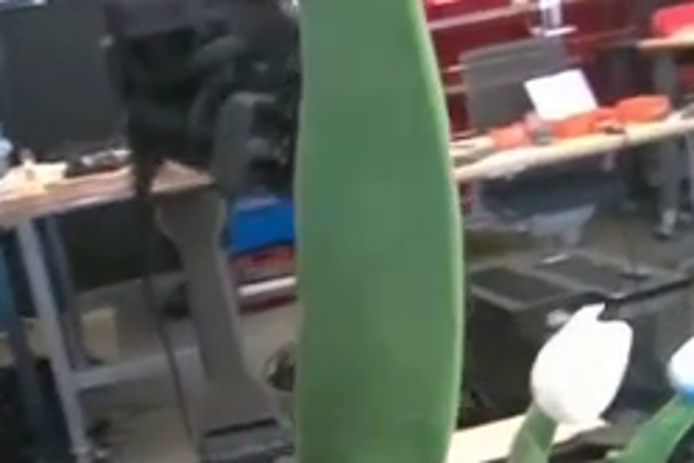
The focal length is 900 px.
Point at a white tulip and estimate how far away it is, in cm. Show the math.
Position in the image: (578, 366)
Opposite edges: (549, 418), (609, 321)
Apparent span = sqrt((609 - 549)^2 + (418 - 321)^2) = 114 px
Actual span: about 4.4 cm
Depth = focal length * actual span / apparent span = 900 * 4.4 / 114 = 34.7 cm
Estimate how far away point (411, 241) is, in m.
0.080
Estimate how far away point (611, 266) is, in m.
2.555
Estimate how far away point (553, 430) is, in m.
0.365
